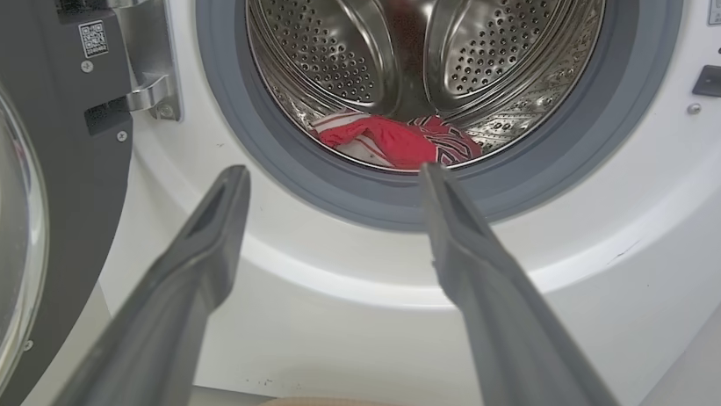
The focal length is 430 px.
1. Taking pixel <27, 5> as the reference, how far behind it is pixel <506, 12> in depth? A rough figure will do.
44 cm
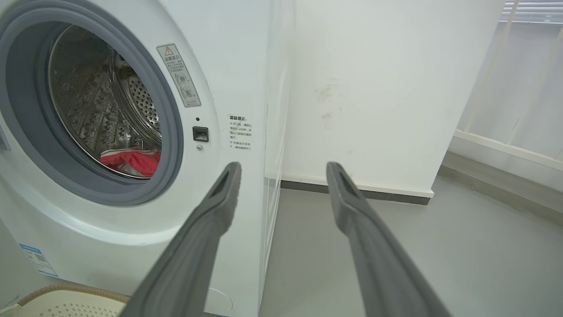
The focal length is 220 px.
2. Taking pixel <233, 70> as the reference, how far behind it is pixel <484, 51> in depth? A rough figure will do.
45 cm
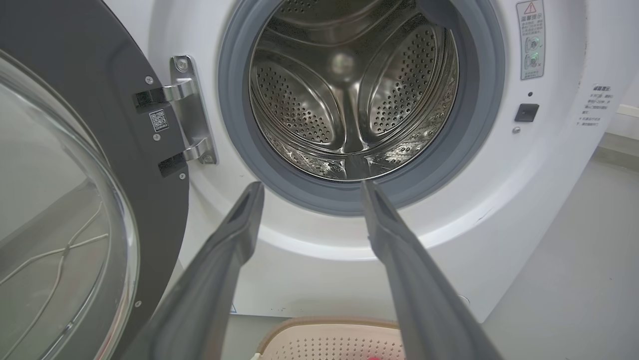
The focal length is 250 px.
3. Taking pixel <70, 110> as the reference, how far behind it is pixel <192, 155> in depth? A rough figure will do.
12 cm
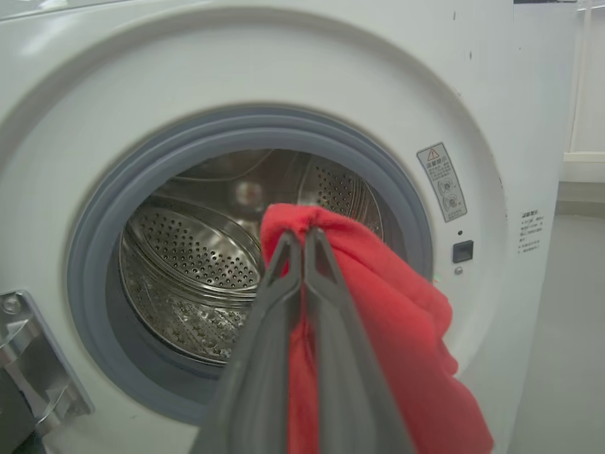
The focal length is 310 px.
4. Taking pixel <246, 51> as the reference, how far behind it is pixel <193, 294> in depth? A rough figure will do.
49 cm
